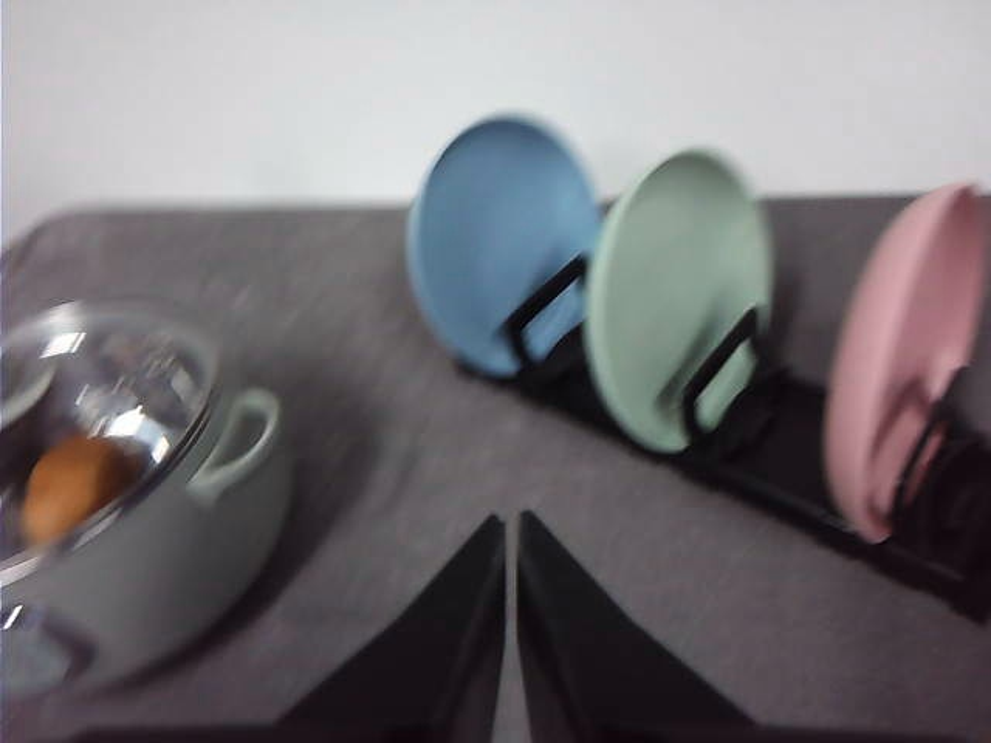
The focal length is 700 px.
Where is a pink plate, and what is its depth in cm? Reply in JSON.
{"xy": [914, 367], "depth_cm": 45.3}
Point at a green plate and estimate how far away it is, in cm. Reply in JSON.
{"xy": [683, 256], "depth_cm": 48.2}
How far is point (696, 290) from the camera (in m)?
0.50
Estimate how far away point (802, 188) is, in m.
0.72
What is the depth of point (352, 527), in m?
0.50
